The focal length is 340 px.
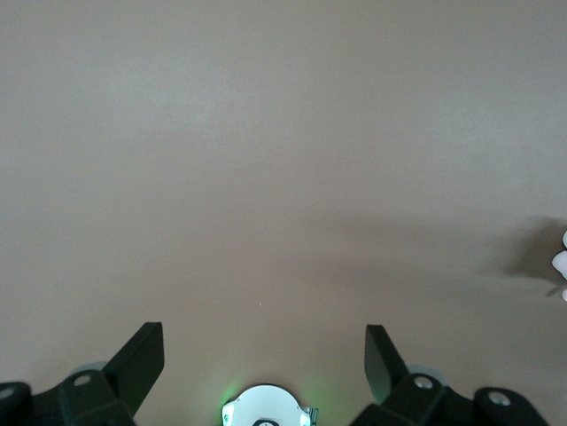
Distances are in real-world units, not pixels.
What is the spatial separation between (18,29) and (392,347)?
770mm

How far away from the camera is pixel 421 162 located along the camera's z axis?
1.991 ft

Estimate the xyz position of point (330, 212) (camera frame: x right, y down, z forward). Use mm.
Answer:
(80, -8, 627)

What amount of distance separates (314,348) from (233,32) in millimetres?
596

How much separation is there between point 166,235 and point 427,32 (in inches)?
22.74

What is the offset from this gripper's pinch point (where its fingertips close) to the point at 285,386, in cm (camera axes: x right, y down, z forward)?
(0.9, 28.1, 52.9)

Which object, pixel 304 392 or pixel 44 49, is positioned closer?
pixel 44 49

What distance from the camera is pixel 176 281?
0.659 metres

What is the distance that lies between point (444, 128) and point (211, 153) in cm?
41.2

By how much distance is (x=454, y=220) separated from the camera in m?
0.624

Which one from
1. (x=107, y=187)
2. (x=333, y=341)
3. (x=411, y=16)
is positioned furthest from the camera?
(x=333, y=341)

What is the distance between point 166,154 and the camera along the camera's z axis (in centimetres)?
61.6

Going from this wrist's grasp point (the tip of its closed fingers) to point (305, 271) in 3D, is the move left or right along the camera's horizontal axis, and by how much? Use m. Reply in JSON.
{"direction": "right", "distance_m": 0.046}

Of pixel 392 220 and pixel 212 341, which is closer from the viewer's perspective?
pixel 392 220

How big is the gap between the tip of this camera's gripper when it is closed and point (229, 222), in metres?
0.484

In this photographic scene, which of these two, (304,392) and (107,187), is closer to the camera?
(107,187)

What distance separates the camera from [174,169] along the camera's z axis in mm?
621

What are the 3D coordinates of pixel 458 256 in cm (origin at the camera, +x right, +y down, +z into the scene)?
(32.1, 7.5, 63.6)

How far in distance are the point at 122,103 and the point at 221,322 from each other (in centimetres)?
44.4

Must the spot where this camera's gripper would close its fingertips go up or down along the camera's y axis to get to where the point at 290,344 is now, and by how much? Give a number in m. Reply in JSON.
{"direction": "down", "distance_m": 0.190}

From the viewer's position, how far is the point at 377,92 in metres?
0.587

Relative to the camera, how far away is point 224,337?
678mm

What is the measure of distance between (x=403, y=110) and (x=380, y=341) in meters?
0.540

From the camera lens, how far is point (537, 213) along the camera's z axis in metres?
0.617

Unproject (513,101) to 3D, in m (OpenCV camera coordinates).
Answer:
(0.390, -0.197, 0.584)

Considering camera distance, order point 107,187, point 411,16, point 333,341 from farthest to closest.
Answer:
point 333,341
point 107,187
point 411,16

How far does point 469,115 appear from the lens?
590mm
